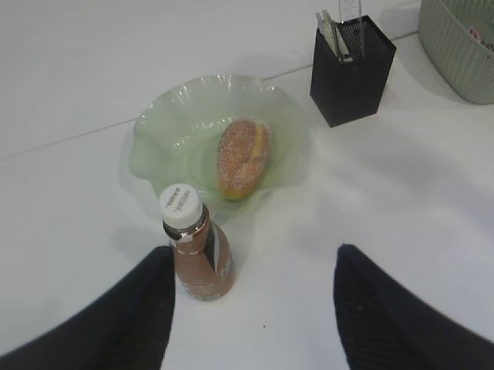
Seen from the wrist camera, the pen holder near (351,74) sits off the gripper axis vertically, at 0.8 inches up.
To bring the tool in line with the coffee near (194,246), nudge it left.
Given the plate near (167,131) and the bread near (242,156), the closer one to the gripper is the bread.
To be level with the pen holder near (351,74), the gripper must still advance 14.4 inches.
